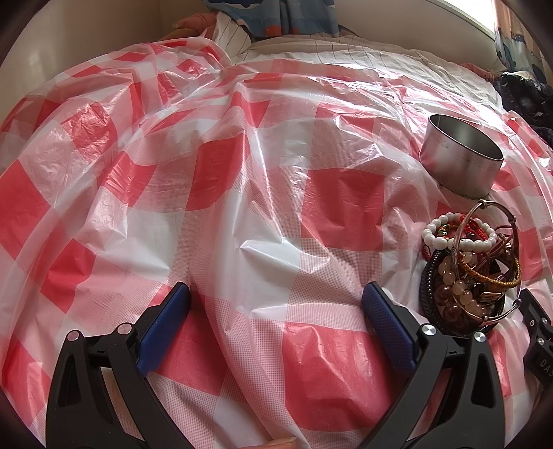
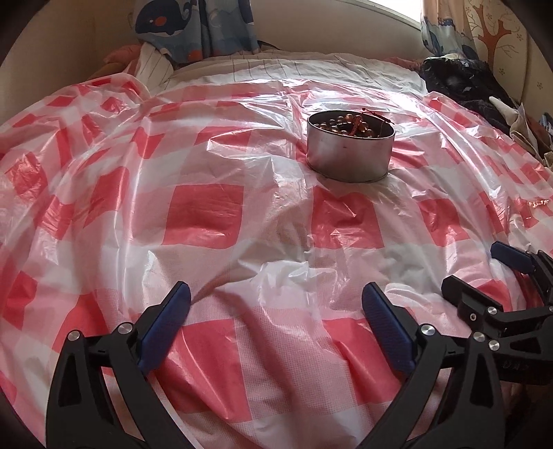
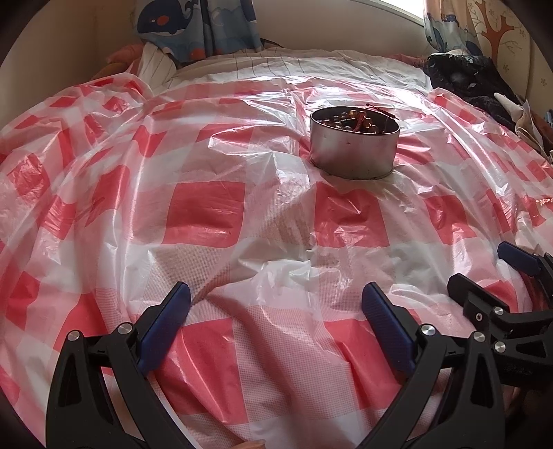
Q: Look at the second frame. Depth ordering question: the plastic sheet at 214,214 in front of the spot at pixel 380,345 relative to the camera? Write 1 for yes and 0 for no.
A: 0
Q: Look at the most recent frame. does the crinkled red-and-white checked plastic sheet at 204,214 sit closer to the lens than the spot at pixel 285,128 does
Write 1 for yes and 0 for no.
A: 1
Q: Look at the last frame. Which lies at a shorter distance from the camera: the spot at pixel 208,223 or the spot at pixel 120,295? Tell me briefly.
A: the spot at pixel 120,295
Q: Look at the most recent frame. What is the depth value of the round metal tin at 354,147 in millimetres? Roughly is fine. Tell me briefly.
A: Close to 171 millimeters.
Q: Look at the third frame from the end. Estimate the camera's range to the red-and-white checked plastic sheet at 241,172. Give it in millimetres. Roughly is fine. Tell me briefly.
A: It's about 122 millimeters away.
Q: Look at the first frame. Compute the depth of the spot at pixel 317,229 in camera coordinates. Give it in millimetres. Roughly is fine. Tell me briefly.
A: 122 millimeters, roughly.
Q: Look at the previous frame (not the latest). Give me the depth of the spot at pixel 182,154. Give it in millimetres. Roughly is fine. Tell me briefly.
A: About 183 millimeters from the camera.
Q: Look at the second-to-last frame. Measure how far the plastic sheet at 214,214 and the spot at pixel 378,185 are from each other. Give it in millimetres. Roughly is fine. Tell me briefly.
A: Close to 155 millimeters.
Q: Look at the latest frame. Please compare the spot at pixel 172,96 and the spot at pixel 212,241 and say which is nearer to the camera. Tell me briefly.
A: The spot at pixel 212,241 is closer.
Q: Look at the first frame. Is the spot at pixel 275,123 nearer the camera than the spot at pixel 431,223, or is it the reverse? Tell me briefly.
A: Closer: the spot at pixel 431,223
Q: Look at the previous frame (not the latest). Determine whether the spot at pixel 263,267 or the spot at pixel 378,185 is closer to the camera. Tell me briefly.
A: The spot at pixel 263,267, by the look of it.
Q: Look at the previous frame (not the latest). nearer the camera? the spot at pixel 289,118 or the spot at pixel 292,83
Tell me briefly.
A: It's the spot at pixel 289,118.
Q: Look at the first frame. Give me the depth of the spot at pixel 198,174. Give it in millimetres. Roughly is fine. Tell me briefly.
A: Around 150 millimeters.
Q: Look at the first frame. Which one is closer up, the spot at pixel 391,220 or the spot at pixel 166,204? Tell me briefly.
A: The spot at pixel 391,220 sits closer.
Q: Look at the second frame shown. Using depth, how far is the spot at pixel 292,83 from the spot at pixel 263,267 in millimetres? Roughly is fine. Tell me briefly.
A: 435 millimeters
